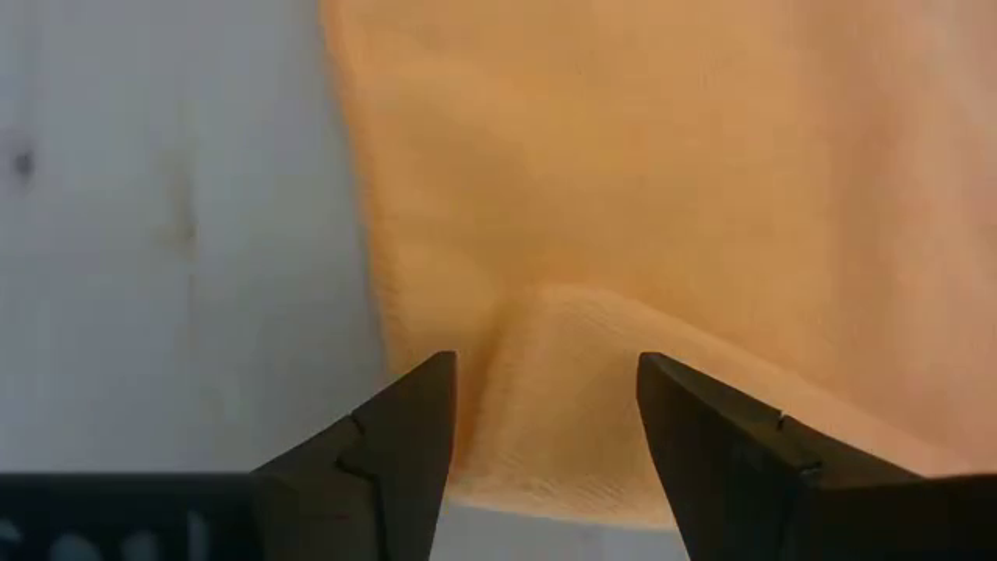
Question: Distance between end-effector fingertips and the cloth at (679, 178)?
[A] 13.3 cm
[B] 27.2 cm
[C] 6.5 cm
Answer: C

